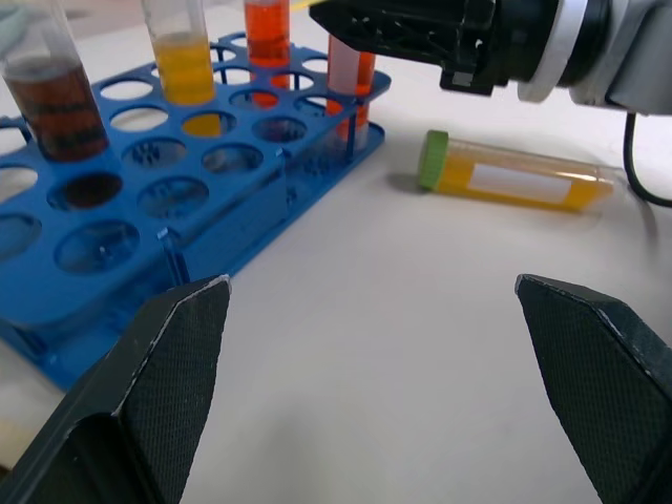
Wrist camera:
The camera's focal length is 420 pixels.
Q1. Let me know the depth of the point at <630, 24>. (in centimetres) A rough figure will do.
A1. 18

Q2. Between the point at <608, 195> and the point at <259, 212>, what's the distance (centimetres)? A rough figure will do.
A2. 20

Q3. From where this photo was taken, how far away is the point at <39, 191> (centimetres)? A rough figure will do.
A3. 17

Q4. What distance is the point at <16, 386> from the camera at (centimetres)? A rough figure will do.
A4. 15

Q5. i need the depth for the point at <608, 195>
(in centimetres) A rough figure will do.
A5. 24

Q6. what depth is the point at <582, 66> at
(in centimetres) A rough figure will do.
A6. 20

